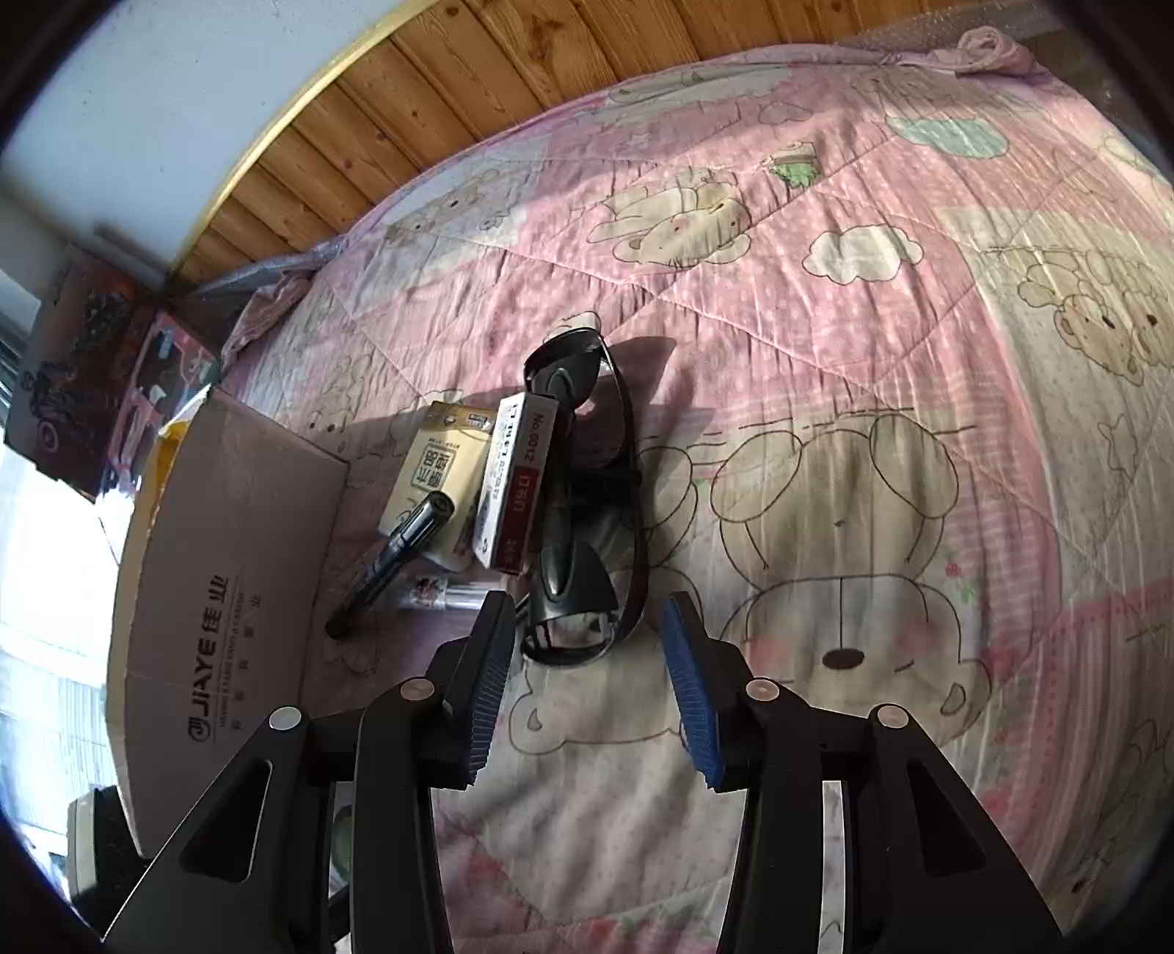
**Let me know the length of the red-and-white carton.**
My estimate is 2.7 inches.

